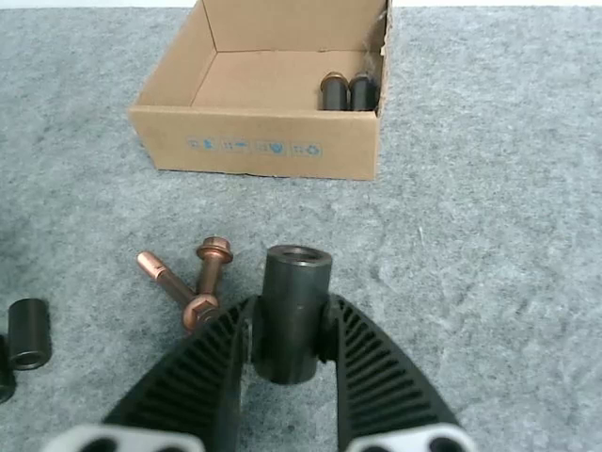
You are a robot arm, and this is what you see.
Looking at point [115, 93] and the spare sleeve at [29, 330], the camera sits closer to the spare sleeve at [29, 330].
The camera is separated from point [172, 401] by 3 inches.
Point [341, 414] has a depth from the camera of 3 inches.
